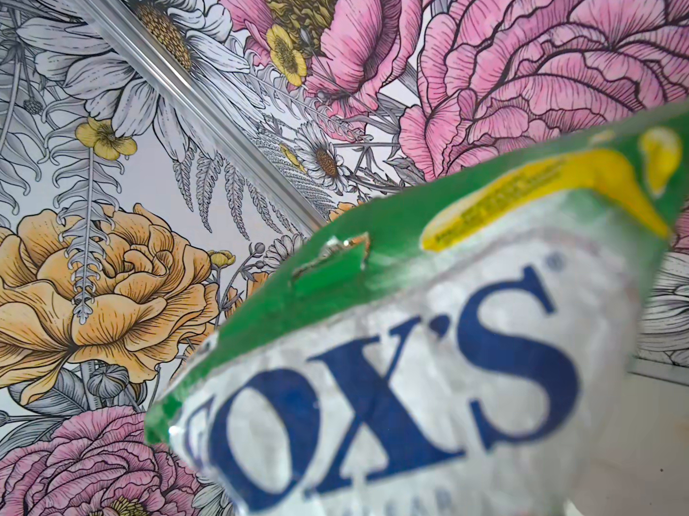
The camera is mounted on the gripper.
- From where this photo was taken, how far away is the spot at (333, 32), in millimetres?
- 347 millimetres
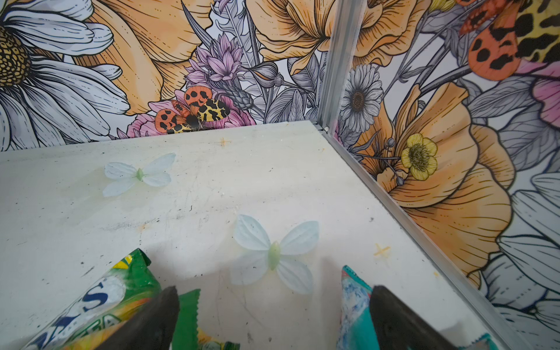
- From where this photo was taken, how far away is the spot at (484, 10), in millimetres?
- 202 millimetres
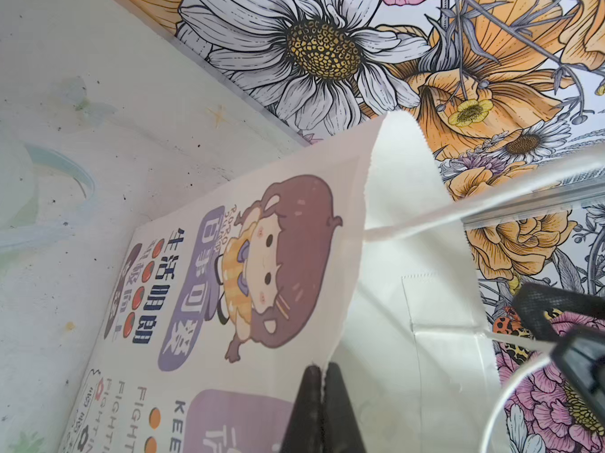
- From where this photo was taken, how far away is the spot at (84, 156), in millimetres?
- 290 millimetres
